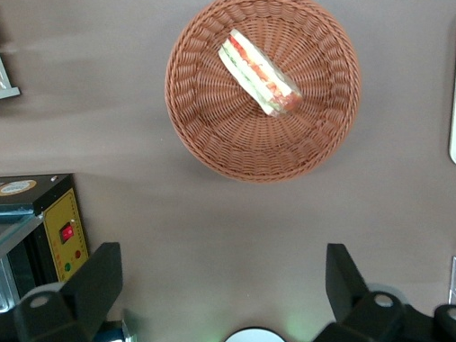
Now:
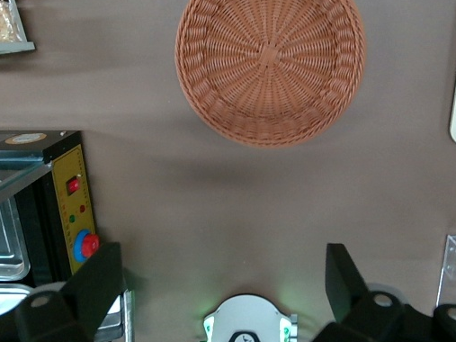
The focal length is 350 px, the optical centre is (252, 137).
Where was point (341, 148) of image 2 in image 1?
[340, 176]
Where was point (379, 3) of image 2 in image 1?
[370, 30]
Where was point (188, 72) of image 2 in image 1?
[179, 111]
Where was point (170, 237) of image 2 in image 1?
[170, 275]
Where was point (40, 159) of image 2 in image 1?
[31, 212]
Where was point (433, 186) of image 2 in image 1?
[436, 209]
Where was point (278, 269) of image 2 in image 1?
[283, 301]
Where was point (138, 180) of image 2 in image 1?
[134, 220]
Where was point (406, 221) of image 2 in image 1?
[411, 245]
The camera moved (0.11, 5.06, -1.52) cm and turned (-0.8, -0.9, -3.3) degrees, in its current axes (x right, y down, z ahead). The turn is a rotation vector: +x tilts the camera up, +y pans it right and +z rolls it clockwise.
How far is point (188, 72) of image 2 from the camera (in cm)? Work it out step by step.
In image 1: (179, 111)
Lens distortion: small
Without the rotation = (179, 111) rotated by (0.8, 0.9, 3.3) degrees = (186, 102)
Shift in y = 102 − 72 = 30 px
Pixels from centre = 102 − 137 = -35 px
Depth = (focal length × move down − pixels from centre × move ahead) / shift = (350 × 5.06 − (-35) × (-1.52)) / 30 = (1771 − 53.2) / 30 = 1717.8 / 30 = 57.3 cm
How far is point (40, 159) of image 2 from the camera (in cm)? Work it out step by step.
In image 1: (31, 212)
Lens distortion: small
Without the rotation = (31, 212) rotated by (0.8, 0.9, 3.3) degrees = (35, 194)
Shift in y = 194 − 159 = 35 px
Pixels from centre = 194 − 137 = 57 px
Depth = (focal length × move down − pixels from centre × move ahead) / shift = (350 × 5.06 − 57 × (-1.52)) / 35 = (1771 − (-86.64)) / 35 = 1857.64 / 35 = 53.1 cm
